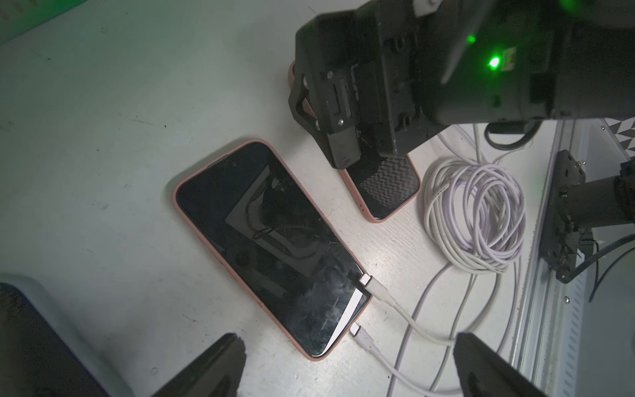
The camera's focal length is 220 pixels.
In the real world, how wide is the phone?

0.07 m

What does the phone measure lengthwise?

0.15 m

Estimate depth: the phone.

0.16 m

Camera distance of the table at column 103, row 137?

0.14 m

